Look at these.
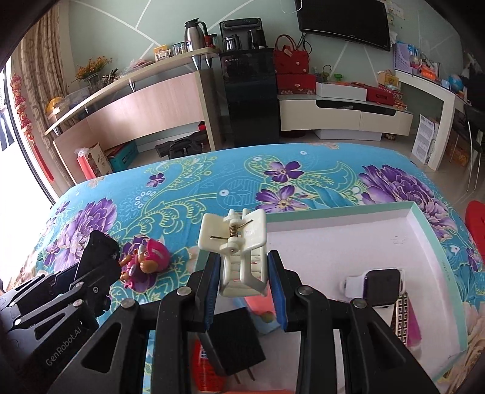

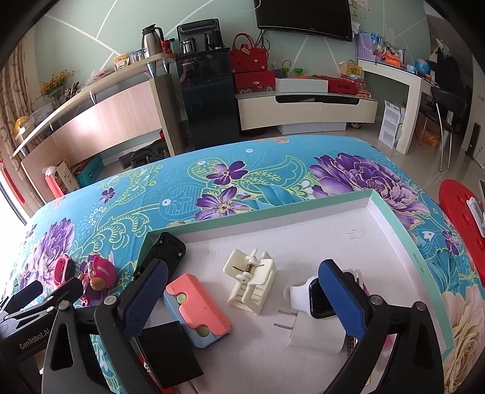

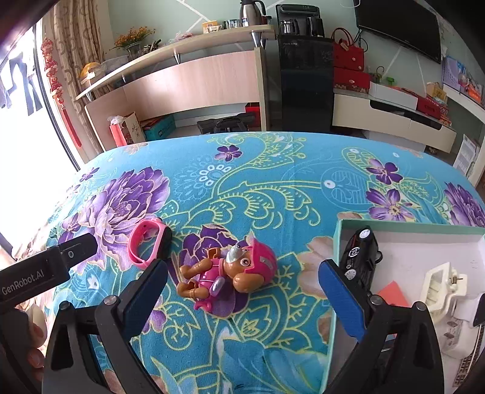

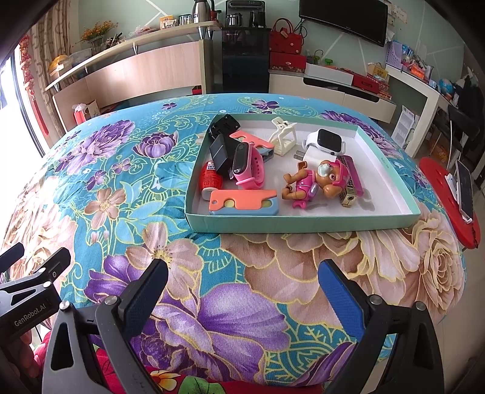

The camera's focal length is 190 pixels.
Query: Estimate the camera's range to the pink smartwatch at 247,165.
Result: 0.185 metres.
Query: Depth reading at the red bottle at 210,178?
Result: 0.207 metres.
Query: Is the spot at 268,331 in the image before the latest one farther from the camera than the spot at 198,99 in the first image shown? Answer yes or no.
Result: No.
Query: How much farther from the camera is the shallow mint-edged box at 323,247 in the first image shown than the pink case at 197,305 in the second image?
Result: 0.057 metres.
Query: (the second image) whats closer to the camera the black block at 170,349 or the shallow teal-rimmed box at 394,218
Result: The black block.
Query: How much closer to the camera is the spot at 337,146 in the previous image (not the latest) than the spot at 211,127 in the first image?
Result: 0.646 metres.
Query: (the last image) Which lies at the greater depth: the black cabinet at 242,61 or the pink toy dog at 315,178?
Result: The black cabinet.
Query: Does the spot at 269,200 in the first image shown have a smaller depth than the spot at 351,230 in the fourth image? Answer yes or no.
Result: No.
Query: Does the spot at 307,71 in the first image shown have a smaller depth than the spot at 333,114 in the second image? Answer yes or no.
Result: Yes.
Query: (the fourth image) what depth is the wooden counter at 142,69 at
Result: 1.030 metres.
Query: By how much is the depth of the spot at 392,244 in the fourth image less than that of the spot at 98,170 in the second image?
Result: 1.140 metres.
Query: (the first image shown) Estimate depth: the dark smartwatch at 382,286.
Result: 0.109 metres.
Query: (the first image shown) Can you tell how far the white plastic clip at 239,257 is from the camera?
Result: 0.097 metres.
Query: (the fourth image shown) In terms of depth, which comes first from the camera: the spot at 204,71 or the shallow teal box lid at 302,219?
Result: The shallow teal box lid at 302,219.
